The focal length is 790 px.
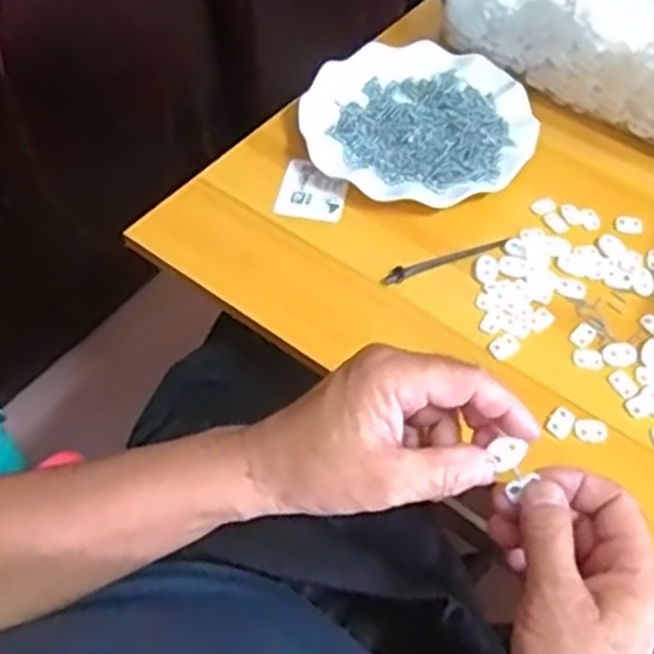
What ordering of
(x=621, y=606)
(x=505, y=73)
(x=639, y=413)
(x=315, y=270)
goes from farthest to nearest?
(x=505, y=73) > (x=315, y=270) > (x=639, y=413) > (x=621, y=606)

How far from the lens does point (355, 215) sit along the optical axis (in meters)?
0.59

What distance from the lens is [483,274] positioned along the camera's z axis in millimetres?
548

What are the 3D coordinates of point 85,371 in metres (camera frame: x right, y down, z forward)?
(-0.325, 0.058, 1.111)

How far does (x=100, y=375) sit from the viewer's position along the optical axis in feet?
3.65

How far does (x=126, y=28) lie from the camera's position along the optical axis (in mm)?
942

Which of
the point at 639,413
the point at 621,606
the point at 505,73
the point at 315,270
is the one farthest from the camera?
the point at 505,73

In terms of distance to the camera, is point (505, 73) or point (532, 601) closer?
point (532, 601)

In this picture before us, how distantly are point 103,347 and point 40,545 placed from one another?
2.482 feet

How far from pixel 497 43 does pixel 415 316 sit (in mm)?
267

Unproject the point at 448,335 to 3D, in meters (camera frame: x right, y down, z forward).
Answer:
(0.081, 0.005, 0.525)

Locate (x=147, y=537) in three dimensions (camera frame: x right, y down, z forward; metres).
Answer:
(-0.083, 0.097, 0.386)

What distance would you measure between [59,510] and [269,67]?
0.83m

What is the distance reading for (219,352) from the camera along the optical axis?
596mm

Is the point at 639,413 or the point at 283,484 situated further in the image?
the point at 639,413

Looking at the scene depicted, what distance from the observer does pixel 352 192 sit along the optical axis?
596mm

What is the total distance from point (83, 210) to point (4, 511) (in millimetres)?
629

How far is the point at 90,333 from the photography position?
108.9 cm

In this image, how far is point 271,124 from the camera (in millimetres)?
633

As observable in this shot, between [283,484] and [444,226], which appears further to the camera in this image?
[444,226]

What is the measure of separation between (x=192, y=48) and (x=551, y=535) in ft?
2.74

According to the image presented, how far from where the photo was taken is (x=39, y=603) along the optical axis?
395mm

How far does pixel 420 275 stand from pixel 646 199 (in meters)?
0.20
